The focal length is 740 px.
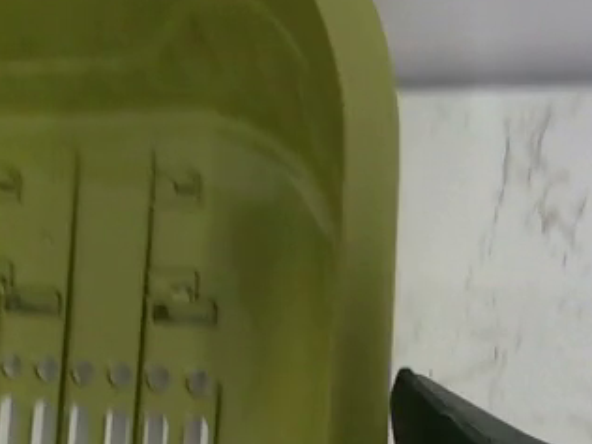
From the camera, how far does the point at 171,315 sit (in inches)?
10.65

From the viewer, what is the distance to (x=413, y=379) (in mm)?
146

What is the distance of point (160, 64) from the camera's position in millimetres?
247

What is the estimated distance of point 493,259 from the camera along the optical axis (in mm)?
282

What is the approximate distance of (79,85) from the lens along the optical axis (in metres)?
0.27

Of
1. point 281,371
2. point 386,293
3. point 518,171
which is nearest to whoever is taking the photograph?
point 386,293

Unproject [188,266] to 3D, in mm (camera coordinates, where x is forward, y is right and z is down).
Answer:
(272, -40, 17)

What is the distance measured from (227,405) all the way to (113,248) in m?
0.07

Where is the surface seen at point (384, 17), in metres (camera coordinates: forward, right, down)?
(0.260, 0.029, -0.067)

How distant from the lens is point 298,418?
25.7 centimetres

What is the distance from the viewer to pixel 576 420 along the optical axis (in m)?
0.27

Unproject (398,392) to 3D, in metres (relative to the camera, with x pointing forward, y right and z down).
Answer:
(0.149, 0.020, 0.034)

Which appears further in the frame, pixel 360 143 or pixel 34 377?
pixel 34 377

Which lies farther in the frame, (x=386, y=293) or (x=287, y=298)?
(x=287, y=298)

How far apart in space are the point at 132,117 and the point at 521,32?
0.458 ft

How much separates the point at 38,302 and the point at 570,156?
8.13 inches

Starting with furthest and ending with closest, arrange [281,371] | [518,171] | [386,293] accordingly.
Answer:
[518,171] > [281,371] > [386,293]

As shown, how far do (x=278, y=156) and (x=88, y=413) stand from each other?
0.396ft

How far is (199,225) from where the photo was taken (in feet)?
0.90

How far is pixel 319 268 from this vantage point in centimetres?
26.3

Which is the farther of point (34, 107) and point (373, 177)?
point (34, 107)

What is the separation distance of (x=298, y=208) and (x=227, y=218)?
26mm
